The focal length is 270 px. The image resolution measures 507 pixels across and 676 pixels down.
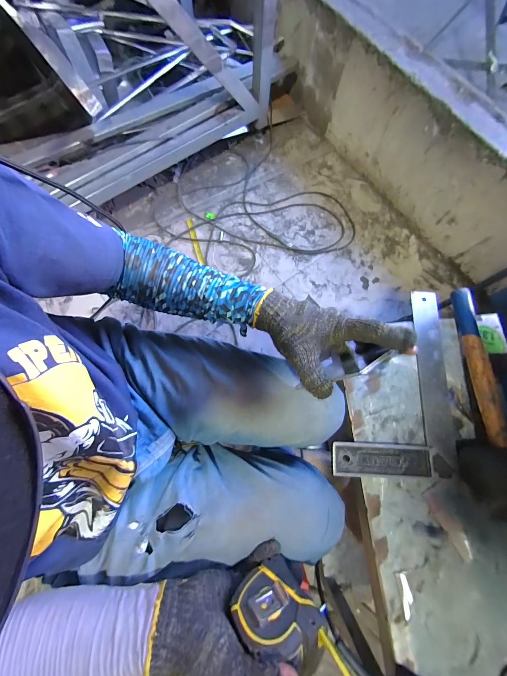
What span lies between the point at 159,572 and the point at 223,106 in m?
1.328

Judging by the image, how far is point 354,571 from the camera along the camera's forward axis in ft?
2.263

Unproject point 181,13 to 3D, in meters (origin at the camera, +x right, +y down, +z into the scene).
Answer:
(-0.178, -0.805, 0.662)

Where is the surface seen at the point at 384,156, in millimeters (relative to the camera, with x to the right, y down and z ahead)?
(496, -686, 1012)

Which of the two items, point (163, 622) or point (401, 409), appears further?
point (401, 409)

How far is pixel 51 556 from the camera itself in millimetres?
297

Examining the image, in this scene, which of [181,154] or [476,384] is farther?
[181,154]

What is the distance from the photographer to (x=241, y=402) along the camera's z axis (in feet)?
1.149

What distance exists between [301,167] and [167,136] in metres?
0.552

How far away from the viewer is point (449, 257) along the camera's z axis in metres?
1.046

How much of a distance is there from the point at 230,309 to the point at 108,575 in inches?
13.72

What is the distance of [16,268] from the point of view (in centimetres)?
21.4

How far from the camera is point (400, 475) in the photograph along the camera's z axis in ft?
1.266

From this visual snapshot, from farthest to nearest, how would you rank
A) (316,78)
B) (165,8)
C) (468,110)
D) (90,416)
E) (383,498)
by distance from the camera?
(316,78), (468,110), (165,8), (383,498), (90,416)

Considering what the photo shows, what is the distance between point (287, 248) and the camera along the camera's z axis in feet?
3.520

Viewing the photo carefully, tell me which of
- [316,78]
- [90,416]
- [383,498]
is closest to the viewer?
[90,416]

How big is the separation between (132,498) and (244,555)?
6.19 inches

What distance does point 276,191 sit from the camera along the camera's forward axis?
1.135 m

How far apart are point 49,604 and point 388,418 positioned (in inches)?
18.72

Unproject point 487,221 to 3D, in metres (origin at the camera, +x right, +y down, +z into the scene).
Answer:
(0.760, -0.379, 0.867)

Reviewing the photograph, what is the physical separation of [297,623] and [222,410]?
0.712 feet

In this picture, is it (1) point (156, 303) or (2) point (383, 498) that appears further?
(2) point (383, 498)

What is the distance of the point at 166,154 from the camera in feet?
3.198
